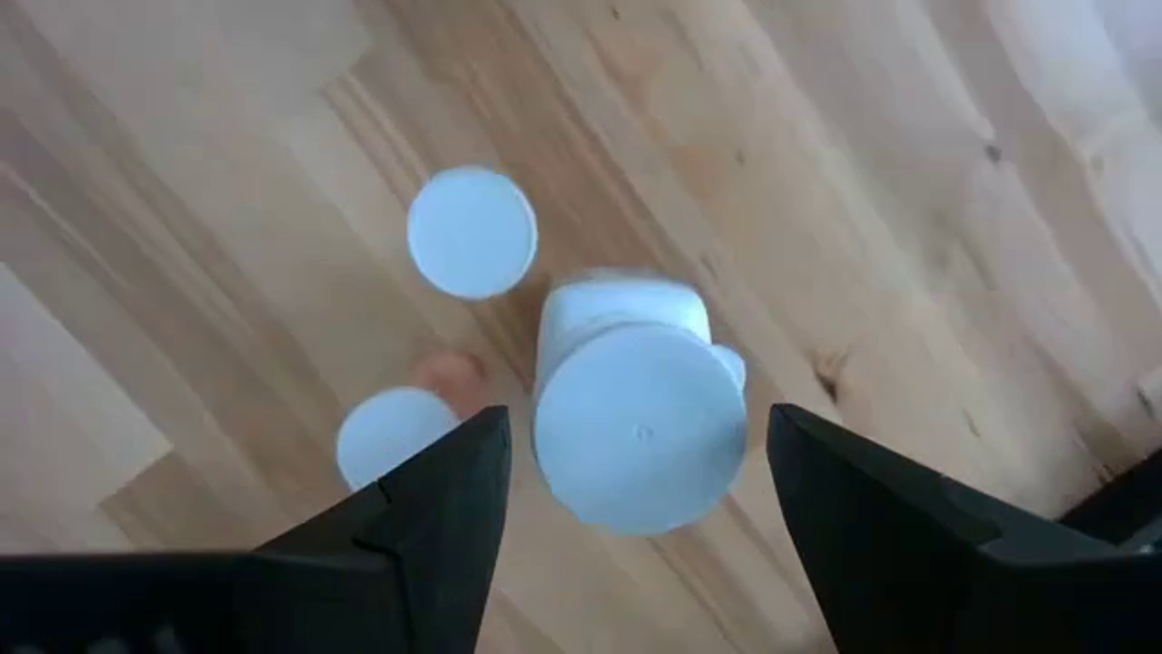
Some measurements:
Input: Determine the physical width of the white cap at (469, 215).
Output: 0.025 m.
